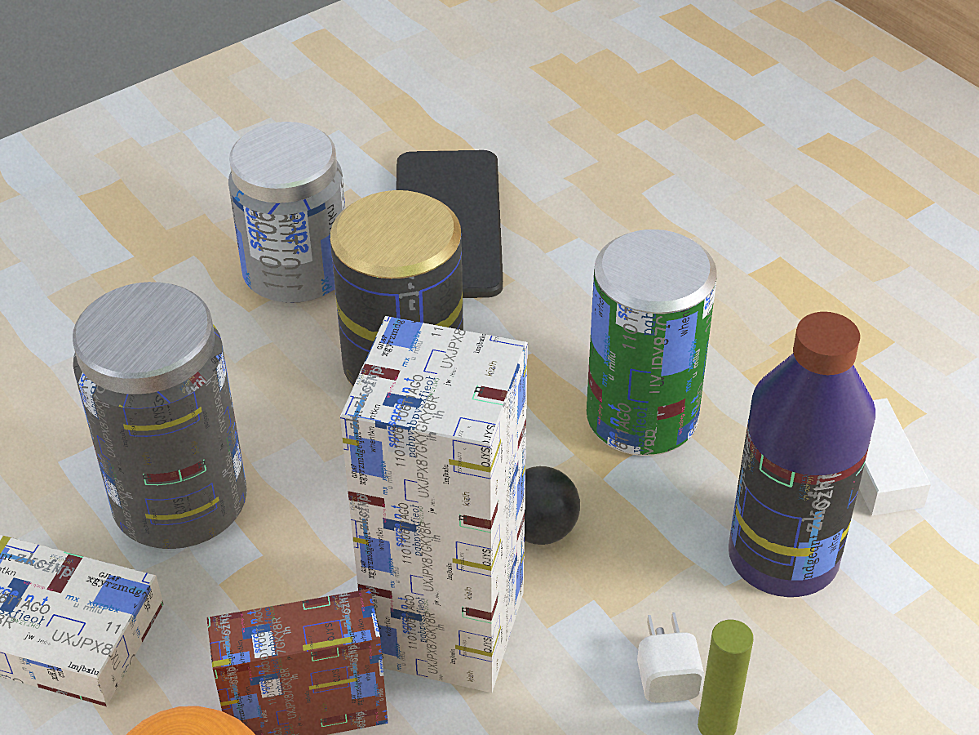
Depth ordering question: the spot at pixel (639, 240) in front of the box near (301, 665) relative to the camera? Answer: No
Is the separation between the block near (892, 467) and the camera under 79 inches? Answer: Yes
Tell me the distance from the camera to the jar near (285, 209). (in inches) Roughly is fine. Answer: About 38 inches
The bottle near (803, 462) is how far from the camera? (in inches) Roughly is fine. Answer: About 31 inches
